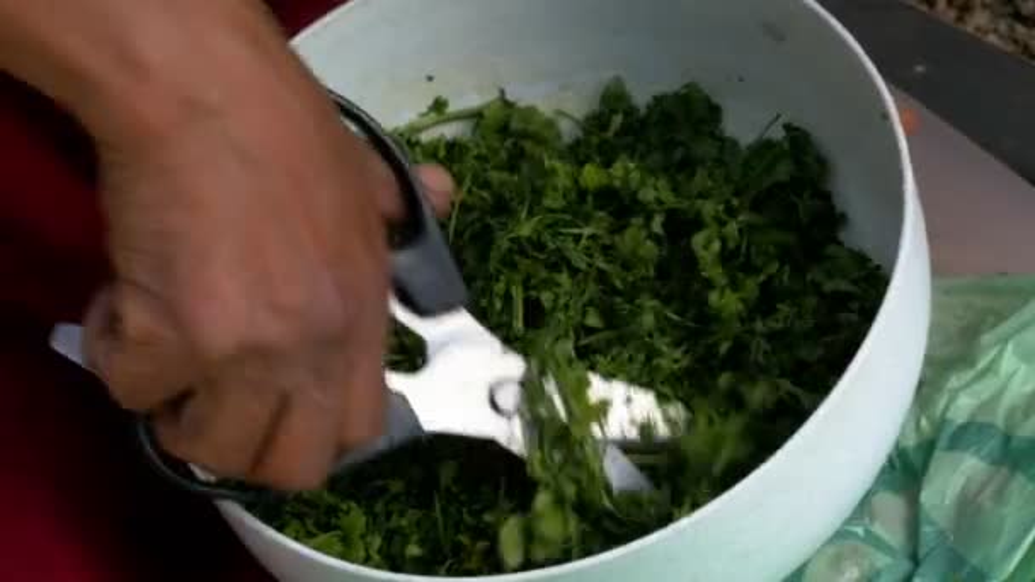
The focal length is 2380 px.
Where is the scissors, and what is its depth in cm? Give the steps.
Pixel: (455, 356)
Endpoints: (62, 325), (680, 412)
Span in pixels = √((680 - 62)² + (412 - 325)²) = 624 px
True span ≈ 19.0 cm
Distance = focal length · true span / span in pixels = 2380 · 19.0 / 624 = 72.5 cm
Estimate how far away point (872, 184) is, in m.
0.799
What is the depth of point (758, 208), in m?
0.813
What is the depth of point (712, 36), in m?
0.845
